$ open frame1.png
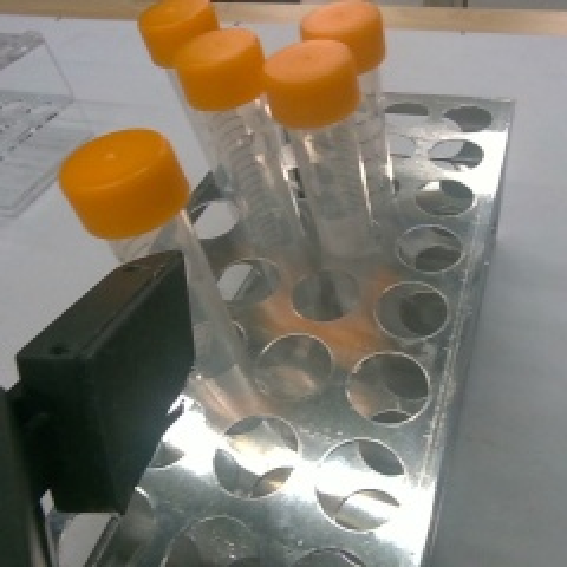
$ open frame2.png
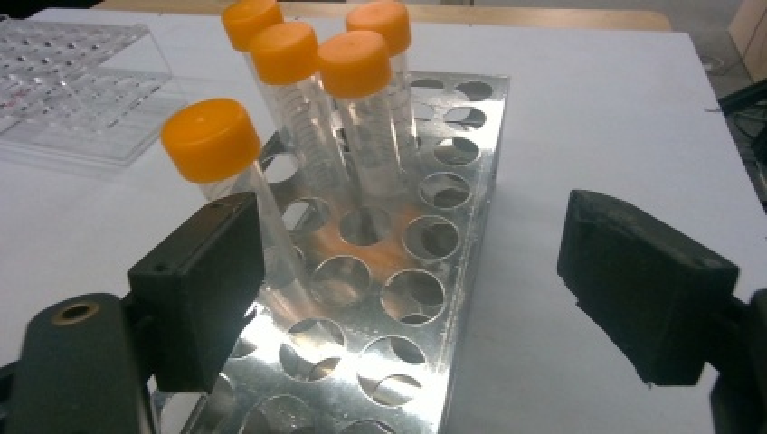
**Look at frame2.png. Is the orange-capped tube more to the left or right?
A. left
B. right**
A.

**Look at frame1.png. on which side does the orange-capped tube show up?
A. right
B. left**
B.

